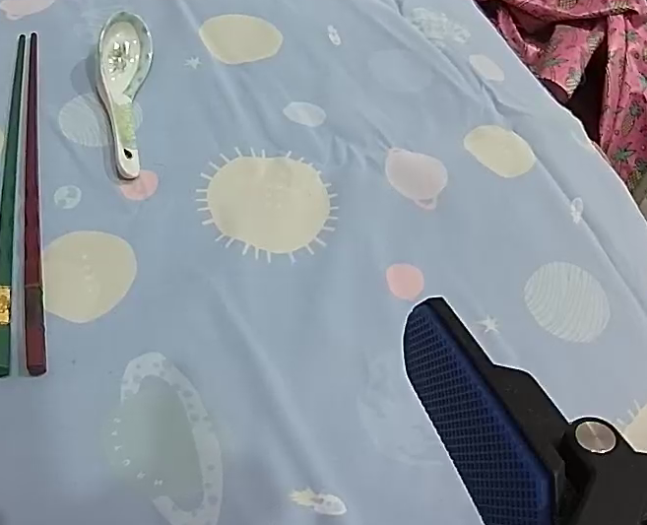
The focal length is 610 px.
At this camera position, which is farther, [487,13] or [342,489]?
[487,13]

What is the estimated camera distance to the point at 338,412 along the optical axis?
0.235 m

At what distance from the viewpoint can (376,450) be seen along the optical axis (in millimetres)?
228

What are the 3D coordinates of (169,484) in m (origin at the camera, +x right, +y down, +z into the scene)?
(-0.049, 0.080, 0.203)

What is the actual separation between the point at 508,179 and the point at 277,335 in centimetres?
16.7

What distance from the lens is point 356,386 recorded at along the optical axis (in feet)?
0.799

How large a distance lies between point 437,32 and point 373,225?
0.658 ft

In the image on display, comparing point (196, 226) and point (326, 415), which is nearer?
point (326, 415)

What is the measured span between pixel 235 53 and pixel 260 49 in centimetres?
1.7

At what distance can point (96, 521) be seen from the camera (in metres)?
0.188

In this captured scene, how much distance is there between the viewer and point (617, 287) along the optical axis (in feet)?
0.989

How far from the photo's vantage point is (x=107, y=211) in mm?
269

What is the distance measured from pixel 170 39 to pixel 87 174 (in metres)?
0.127

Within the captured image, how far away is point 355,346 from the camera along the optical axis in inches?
10.04

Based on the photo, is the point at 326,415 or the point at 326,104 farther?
the point at 326,104

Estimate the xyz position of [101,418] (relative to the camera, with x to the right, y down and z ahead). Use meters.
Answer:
(-0.078, 0.060, 0.212)

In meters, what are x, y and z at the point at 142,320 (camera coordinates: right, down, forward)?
(-0.072, 0.025, 0.241)

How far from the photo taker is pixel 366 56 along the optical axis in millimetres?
385

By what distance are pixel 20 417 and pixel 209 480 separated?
73mm

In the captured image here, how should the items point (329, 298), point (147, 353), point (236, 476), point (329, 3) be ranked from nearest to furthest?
point (236, 476) → point (147, 353) → point (329, 298) → point (329, 3)

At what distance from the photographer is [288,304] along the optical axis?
0.260 m

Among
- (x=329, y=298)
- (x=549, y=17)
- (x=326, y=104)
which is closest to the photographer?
(x=329, y=298)

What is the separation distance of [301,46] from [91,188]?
0.176 meters
